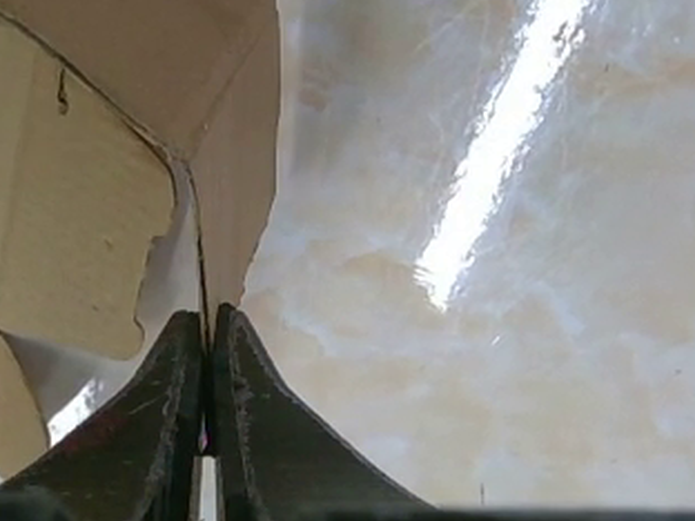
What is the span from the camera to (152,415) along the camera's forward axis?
0.10 m

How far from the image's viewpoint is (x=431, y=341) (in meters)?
0.24

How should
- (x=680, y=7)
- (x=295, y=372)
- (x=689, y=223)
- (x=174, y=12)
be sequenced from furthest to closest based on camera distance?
(x=295, y=372) > (x=689, y=223) > (x=680, y=7) > (x=174, y=12)

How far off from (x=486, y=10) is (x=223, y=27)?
0.249ft

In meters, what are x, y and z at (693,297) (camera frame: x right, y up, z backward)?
(0.084, -0.009, -0.227)

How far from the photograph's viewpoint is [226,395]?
104 mm

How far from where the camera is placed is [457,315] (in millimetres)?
233

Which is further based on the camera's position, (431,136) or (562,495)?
(562,495)

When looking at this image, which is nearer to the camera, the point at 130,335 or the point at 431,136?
the point at 431,136

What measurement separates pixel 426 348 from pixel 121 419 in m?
0.15

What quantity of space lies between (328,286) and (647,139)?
0.08 meters

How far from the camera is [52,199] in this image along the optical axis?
0.22m

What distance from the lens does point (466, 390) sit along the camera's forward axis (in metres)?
0.24

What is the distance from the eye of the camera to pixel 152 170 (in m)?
0.21

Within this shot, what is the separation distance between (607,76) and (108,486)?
0.16 meters

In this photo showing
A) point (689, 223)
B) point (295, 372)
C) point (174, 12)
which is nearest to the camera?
point (174, 12)

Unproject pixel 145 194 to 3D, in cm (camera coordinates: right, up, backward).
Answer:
(-5.1, 1.7, -21.7)

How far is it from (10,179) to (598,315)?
155mm

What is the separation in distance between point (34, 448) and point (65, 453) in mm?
182

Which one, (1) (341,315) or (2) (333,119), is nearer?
(2) (333,119)

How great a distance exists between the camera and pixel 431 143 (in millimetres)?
213

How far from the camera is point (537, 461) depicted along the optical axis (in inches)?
9.92

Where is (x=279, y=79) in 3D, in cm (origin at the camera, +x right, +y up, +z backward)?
(-1.6, 4.2, -20.1)
